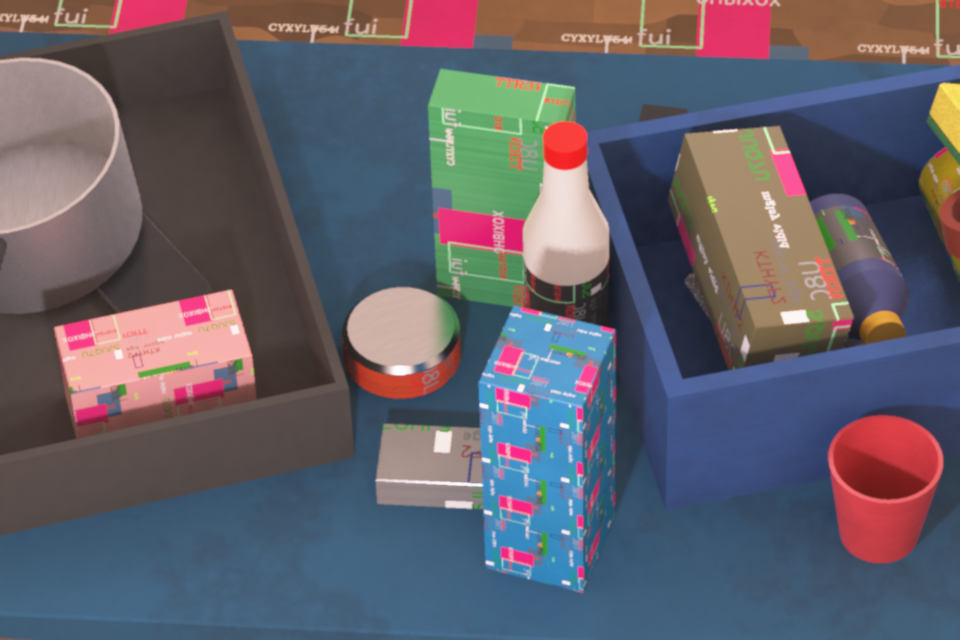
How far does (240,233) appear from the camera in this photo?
2.66 m

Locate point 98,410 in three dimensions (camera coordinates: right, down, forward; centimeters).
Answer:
(-26.7, 6.3, 247.2)

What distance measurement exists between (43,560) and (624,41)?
1.68 m

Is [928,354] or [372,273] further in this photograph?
[372,273]

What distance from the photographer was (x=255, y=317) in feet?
8.52

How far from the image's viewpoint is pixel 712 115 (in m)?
2.56

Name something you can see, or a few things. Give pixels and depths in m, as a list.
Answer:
- bottle [863,268]: 2.481 m

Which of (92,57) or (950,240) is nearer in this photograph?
(950,240)

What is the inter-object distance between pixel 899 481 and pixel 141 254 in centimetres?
59.5

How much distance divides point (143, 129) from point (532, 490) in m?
0.54

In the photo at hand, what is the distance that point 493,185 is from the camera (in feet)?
8.24

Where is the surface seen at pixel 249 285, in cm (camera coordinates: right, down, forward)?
(-17.1, -2.6, 262.0)

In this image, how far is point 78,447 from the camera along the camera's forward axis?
242.5 cm

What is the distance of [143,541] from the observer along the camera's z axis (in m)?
2.46

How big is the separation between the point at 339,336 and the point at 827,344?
371 mm

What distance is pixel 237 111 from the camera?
2.72 meters

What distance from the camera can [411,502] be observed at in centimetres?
247.5
